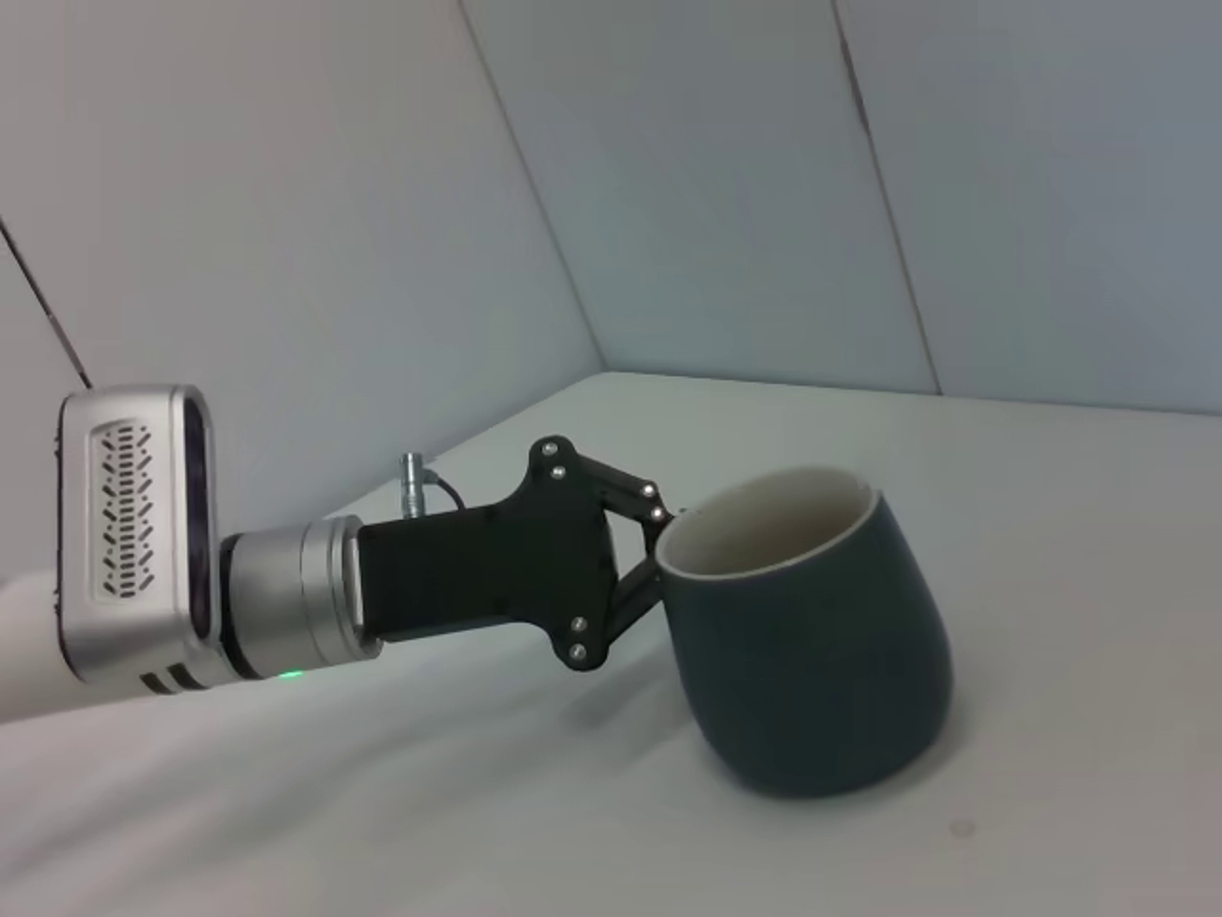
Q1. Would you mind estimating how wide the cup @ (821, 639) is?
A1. roughly 0.090 metres

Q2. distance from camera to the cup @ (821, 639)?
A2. roughly 0.374 metres

